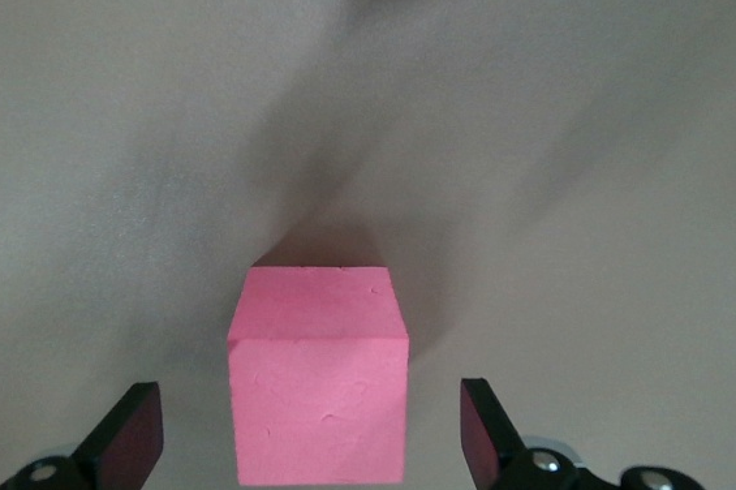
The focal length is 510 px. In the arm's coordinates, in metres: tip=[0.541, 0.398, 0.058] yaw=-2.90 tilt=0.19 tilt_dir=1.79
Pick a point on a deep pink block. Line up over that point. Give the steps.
Deep pink block: at (319, 374)
Where the gripper would land: (311, 388)
Error right in the picture ≈ 0.004 m
Error up in the picture ≈ 0.010 m
Picture right, in the arm's axes = (cos(yaw), sin(yaw)) = (cos(-2.90), sin(-2.90)) = (-0.971, -0.239)
Picture up, in the arm's axes = (-sin(yaw), cos(yaw)) = (0.239, -0.971)
Move = error right × picture right + error up × picture up = 0.004 × (-0.971, -0.239) + 0.010 × (0.239, -0.971) = (-0.001, -0.011) m
Target = tip + move = (0.541, 0.398) + (-0.001, -0.011) = (0.540, 0.387) m
Length of the move = √((-0.001)² + (-0.011)²) = 0.011 m
Lined up before the move (within 0.02 m)? 0.011 < 0.02, so yes
